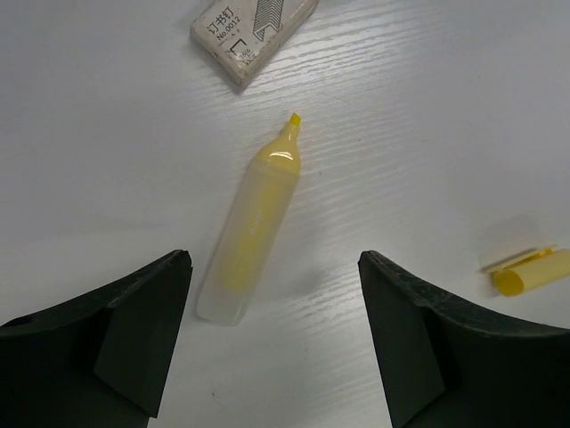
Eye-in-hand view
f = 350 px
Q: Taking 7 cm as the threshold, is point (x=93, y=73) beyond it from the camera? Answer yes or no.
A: yes
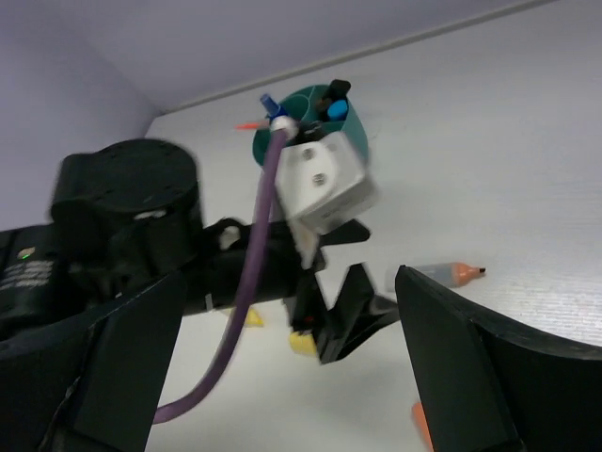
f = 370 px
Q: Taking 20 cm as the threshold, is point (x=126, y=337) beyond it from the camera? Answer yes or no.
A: no
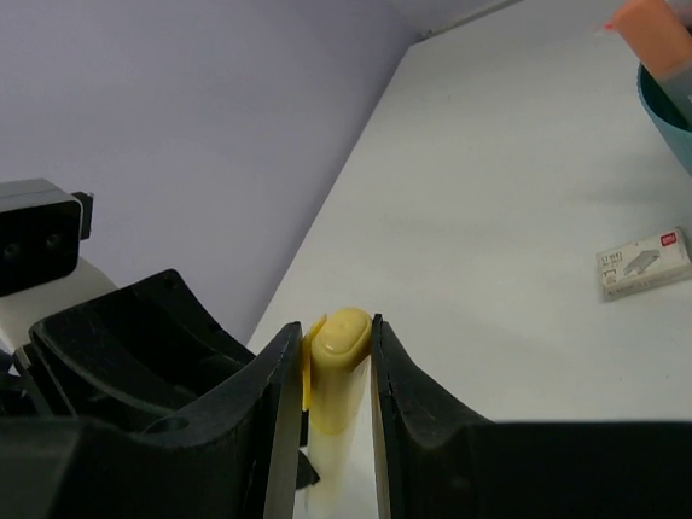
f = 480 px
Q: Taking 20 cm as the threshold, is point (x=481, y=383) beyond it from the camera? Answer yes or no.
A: yes
